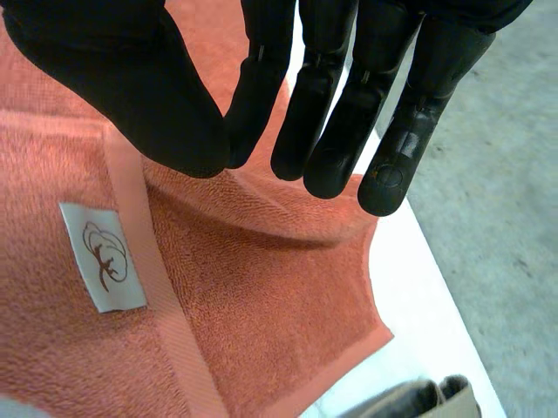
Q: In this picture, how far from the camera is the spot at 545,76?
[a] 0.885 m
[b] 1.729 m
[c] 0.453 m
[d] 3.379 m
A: [c]
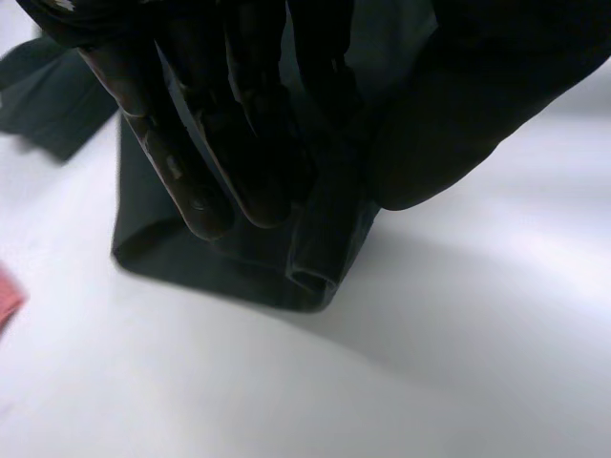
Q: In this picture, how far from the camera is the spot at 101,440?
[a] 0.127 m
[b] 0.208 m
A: [b]
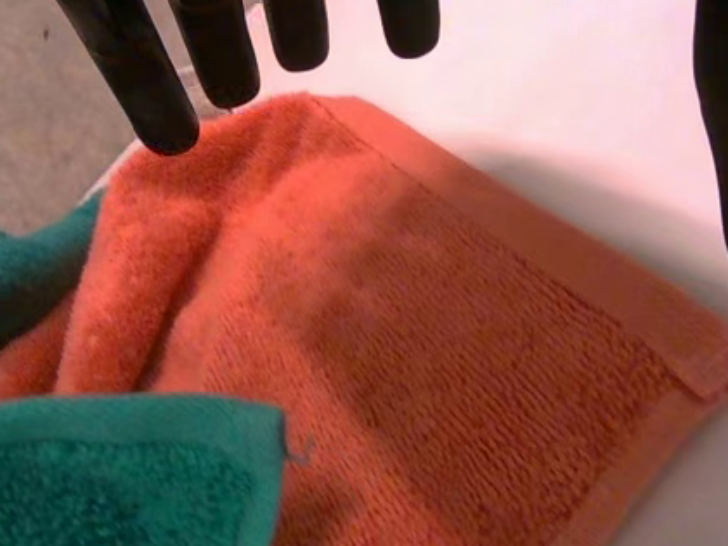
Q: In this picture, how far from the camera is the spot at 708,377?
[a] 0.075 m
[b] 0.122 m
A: [b]
